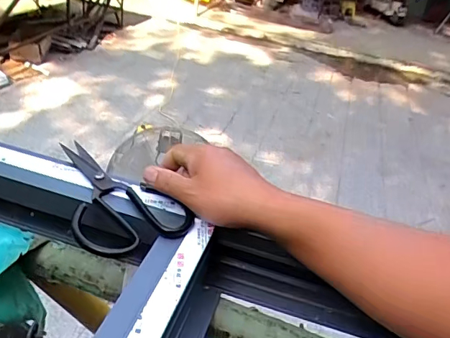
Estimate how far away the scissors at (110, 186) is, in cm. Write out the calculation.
Edge pixels: (59, 143), (193, 222)
Real size across the view: about 18.3 cm
Size in pixels = sqrt((193 - 59)^2 + (222 - 143)^2) = 156 px
Focal length: about 450 px
Distance from the camera = focal length * real size / size in pixels = 450 * 18.3 / 156 = 52.8 cm
